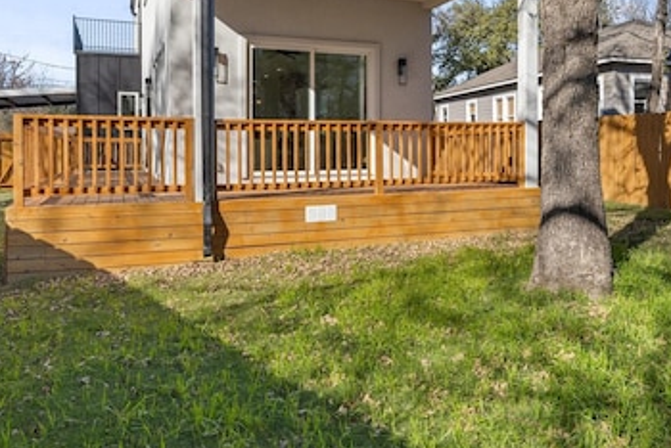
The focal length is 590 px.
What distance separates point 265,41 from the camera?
27.6 feet

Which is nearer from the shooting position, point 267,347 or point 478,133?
point 267,347

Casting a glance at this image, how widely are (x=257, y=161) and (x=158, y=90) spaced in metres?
2.27

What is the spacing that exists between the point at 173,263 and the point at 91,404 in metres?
3.02

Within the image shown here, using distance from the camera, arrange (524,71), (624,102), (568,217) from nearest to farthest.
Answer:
(568,217) < (524,71) < (624,102)

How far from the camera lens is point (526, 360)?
129 inches

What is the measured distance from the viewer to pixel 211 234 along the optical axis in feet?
20.1

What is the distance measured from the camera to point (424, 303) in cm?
430

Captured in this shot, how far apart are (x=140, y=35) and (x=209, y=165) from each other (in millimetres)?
10230

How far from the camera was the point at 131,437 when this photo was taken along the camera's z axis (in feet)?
9.38

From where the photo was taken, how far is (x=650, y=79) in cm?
1315

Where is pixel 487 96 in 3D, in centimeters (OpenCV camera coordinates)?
(496, -414, 1833)

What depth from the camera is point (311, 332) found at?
12.9 ft

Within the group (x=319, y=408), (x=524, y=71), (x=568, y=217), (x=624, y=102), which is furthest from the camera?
(x=624, y=102)

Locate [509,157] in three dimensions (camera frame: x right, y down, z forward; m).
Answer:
(2.34, -0.89, 7.63)

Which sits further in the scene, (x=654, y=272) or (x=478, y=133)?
(x=478, y=133)

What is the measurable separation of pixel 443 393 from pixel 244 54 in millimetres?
6472

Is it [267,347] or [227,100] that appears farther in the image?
[227,100]

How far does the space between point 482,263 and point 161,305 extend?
8.69ft

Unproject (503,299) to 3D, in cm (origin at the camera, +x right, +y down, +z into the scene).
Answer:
(122, 54, 423)

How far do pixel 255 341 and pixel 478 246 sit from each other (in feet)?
10.7

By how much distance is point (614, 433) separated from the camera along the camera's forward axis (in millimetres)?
2553

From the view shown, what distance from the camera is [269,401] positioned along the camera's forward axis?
3057mm
